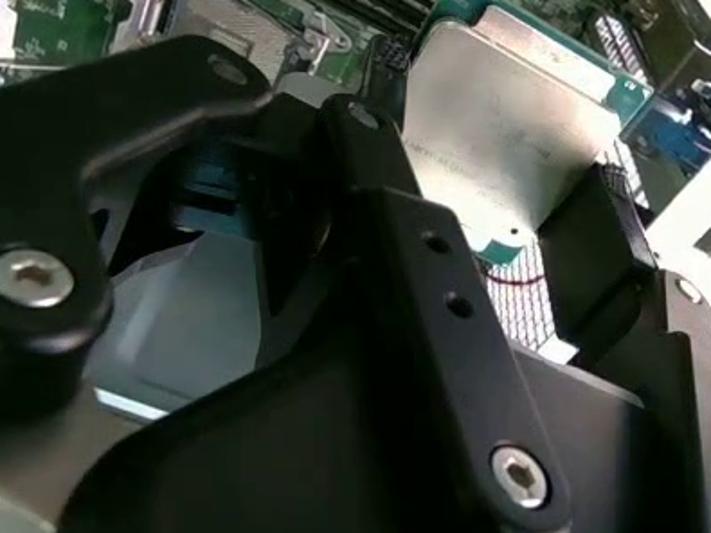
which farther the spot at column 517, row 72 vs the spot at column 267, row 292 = the spot at column 517, row 72
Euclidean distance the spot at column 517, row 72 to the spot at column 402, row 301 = 0.076 metres
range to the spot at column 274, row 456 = 0.067 metres
